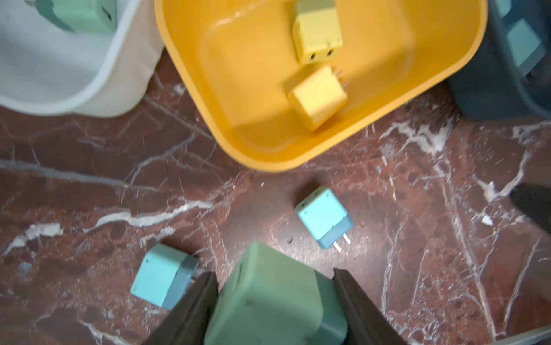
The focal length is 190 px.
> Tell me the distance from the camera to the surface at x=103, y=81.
128 mm
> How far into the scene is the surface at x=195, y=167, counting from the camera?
200 mm
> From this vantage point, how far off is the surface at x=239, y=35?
196 mm
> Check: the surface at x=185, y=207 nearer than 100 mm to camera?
no
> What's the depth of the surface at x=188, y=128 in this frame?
198 mm
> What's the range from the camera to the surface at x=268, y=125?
203 mm
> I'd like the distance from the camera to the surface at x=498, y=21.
159 mm
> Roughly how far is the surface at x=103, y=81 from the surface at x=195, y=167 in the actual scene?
94 mm
